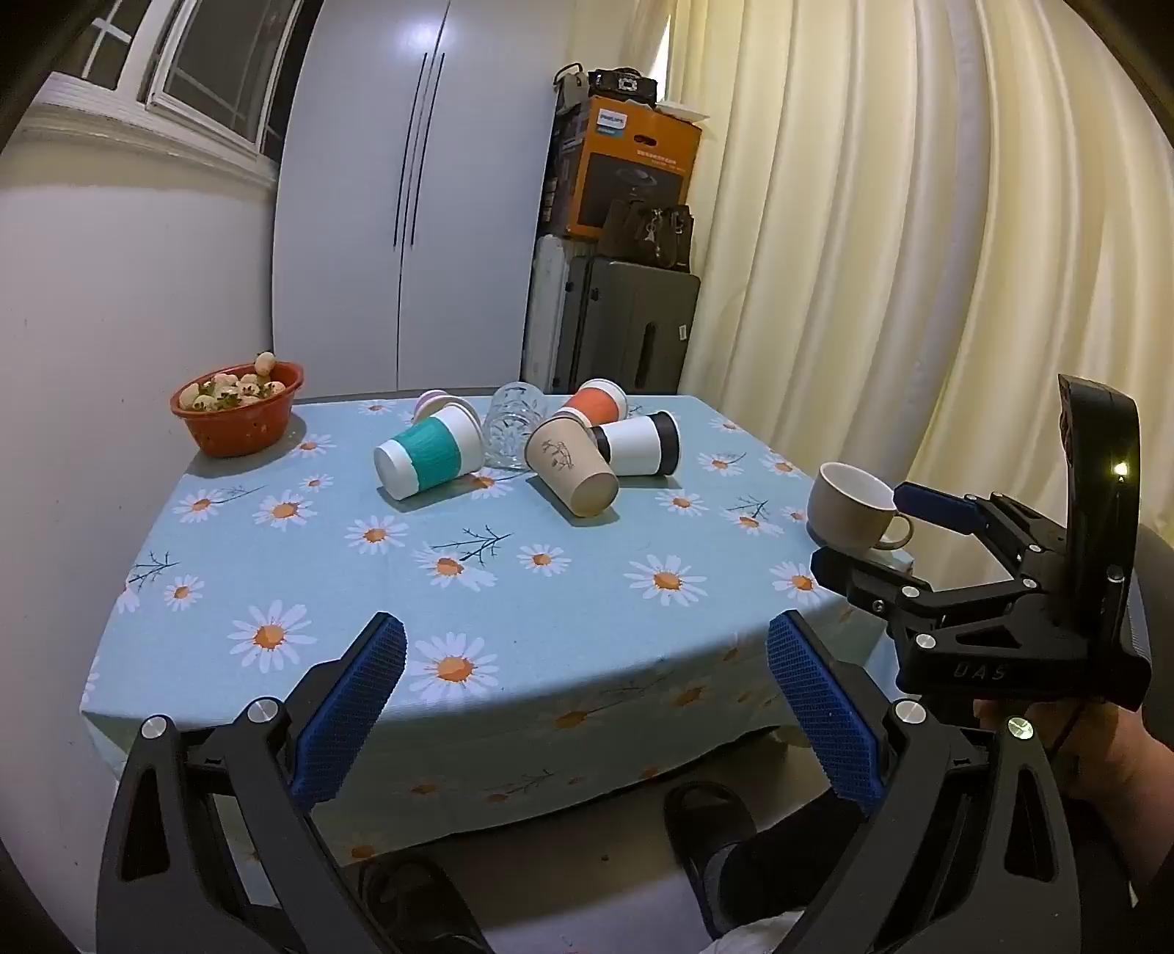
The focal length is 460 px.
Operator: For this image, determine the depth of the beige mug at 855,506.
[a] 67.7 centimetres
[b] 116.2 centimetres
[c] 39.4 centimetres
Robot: [c]
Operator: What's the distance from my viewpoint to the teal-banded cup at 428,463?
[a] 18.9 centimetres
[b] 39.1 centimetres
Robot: [b]
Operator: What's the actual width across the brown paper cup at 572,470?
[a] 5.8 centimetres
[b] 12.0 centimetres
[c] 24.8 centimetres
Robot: [a]
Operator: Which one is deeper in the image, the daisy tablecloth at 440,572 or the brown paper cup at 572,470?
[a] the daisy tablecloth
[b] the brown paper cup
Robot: [b]
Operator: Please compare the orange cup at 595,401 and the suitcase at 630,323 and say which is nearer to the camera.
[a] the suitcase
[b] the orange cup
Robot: [b]
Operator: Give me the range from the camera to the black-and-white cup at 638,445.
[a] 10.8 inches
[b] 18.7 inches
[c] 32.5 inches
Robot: [b]
